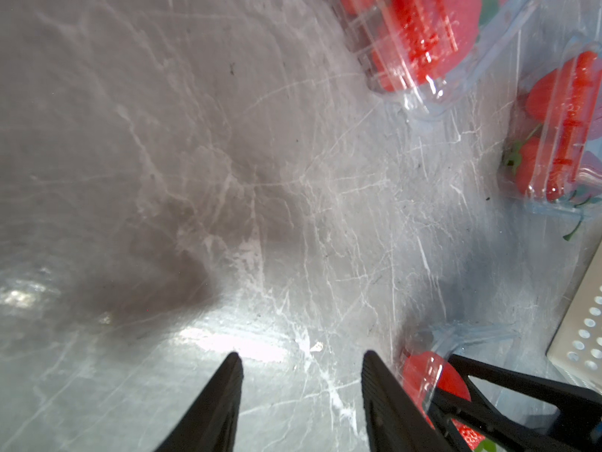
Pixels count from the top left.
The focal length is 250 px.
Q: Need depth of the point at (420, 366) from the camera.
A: It's about 17.5 centimeters away.
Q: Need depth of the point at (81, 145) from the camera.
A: It's about 8.2 centimeters away.
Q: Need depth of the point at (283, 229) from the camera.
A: It's about 12.0 centimeters away.
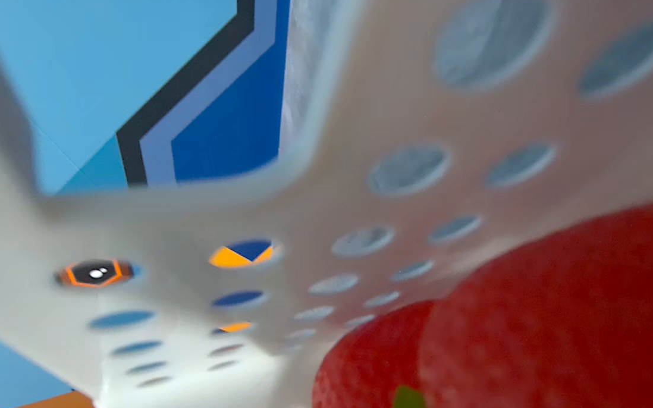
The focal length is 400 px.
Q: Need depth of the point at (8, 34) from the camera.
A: It's about 18.4 centimeters away.
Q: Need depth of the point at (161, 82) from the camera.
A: It's about 21.5 centimeters away.
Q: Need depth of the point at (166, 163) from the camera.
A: It's about 24.3 centimeters away.
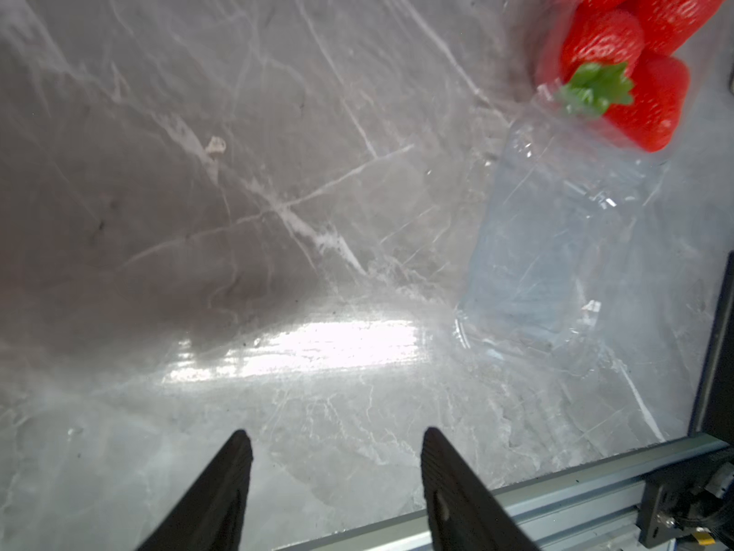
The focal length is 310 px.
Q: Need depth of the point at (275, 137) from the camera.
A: It's about 13.0 centimeters away.
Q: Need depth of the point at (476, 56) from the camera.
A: It's about 15.9 centimeters away.
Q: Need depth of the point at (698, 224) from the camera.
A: It's about 25.4 centimeters away.
